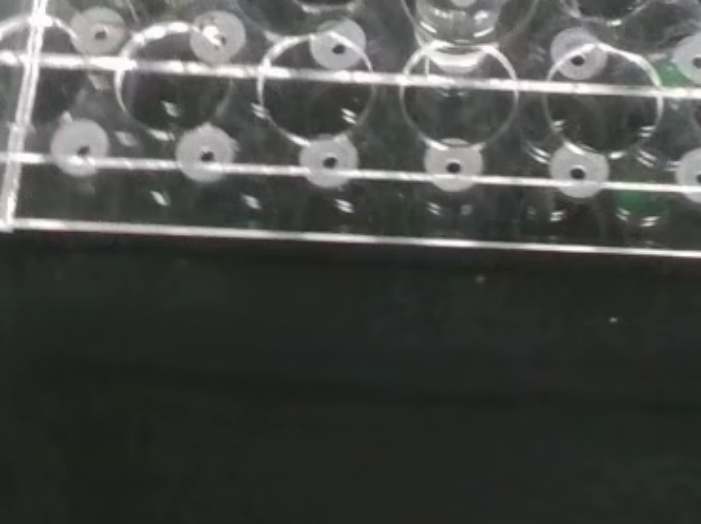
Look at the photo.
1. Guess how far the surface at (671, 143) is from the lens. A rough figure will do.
223 millimeters
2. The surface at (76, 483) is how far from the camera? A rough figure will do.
214 millimeters
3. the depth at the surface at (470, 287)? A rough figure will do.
222 millimeters
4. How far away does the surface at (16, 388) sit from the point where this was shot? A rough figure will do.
220 millimeters
